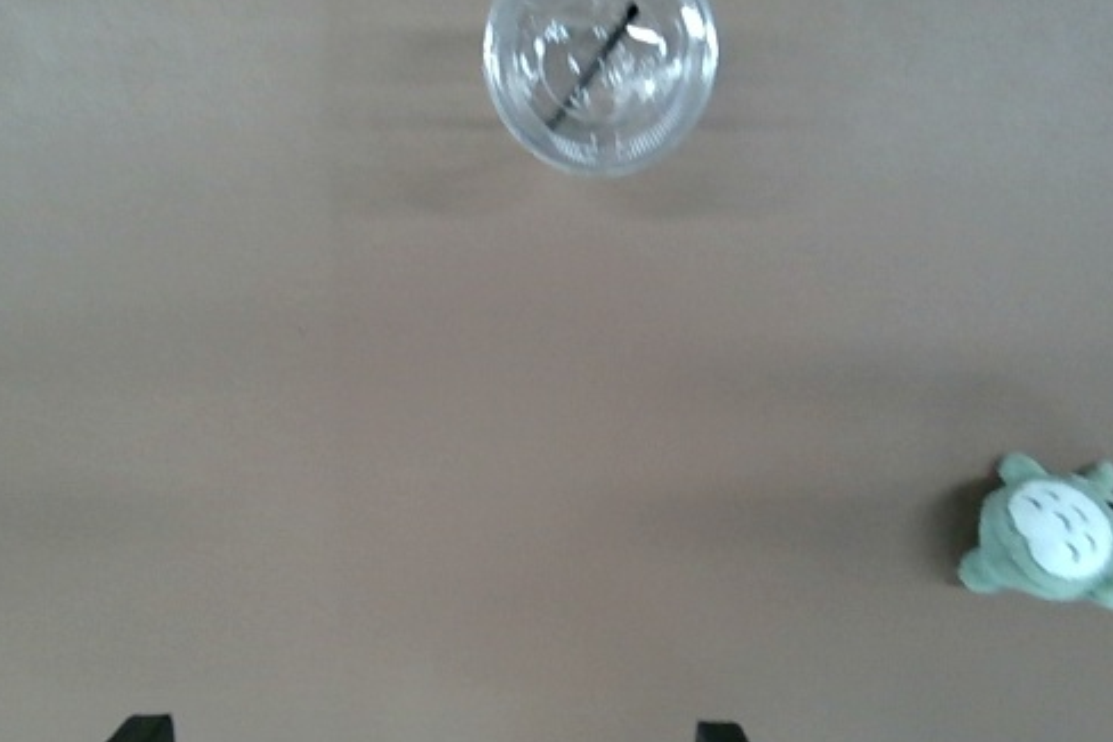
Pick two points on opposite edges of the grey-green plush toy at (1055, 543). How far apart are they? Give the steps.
Real size: about 7.4 cm
Opposite edges: (1048, 599), (1064, 477)
Size in pixels = sqrt((1064 - 1048)^2 + (599 - 477)^2) = 123 px
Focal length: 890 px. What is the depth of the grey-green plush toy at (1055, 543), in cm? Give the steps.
Distance from the camera = focal length * real size / size in pixels = 890 * 7.4 / 123 = 53.5 cm
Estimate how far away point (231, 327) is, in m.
0.54
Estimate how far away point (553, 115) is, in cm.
38.4
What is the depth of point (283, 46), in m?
0.50
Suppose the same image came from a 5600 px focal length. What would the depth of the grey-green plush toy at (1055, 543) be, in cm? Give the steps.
Distance from the camera = focal length * real size / size in pixels = 5600 * 7.4 / 123 = 336.9 cm
